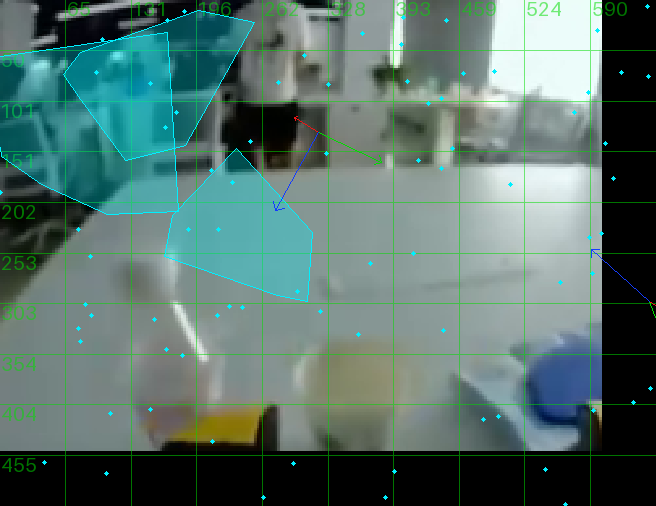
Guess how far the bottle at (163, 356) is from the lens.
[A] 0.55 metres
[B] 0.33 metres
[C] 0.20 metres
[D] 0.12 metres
[C]
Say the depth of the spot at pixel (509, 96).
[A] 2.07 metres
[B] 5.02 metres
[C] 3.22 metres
[C]
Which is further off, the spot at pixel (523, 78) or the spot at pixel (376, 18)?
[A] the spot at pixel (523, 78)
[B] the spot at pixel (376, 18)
[B]
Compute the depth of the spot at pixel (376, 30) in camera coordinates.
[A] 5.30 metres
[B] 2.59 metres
[A]
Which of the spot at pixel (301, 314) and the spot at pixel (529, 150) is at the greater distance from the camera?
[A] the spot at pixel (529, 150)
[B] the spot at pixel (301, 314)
[A]
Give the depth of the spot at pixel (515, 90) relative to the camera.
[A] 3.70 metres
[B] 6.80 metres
[A]
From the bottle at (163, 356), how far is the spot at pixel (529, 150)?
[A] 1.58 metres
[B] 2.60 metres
[B]
